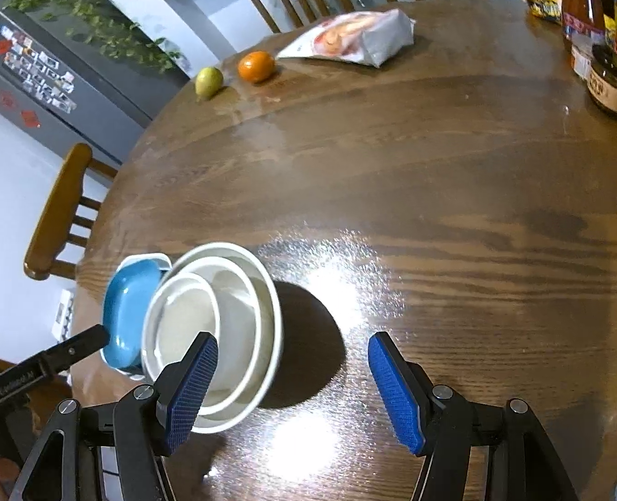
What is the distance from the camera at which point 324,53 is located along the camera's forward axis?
32.6cm

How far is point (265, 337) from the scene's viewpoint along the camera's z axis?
156 millimetres

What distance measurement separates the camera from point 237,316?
16.8cm

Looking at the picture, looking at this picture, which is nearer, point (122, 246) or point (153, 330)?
point (153, 330)

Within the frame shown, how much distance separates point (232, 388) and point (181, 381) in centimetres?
8.5

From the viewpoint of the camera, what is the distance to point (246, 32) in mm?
1133

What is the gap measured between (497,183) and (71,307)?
188.3cm

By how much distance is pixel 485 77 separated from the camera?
0.232m

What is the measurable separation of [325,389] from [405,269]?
0.104 metres

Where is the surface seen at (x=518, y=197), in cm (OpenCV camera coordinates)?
(16.7, -4.4, 17.6)

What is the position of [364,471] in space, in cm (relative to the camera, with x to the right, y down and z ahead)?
(4.1, 15.1, 14.7)

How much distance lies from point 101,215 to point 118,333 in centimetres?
37.6

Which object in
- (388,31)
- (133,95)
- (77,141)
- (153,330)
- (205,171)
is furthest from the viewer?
(77,141)

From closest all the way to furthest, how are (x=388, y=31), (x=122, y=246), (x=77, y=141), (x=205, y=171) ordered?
(x=388, y=31) → (x=205, y=171) → (x=122, y=246) → (x=77, y=141)

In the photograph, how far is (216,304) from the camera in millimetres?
161

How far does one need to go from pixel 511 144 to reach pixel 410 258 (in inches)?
5.90

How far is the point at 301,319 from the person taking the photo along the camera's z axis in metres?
0.216

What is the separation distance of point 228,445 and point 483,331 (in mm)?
222

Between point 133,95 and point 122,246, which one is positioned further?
point 133,95

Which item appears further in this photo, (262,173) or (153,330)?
(262,173)

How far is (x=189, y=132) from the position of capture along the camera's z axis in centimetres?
45.1

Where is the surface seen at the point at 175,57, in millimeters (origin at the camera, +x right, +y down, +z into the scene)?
(-669, -1020, 1095)

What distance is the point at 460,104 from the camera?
0.232 metres
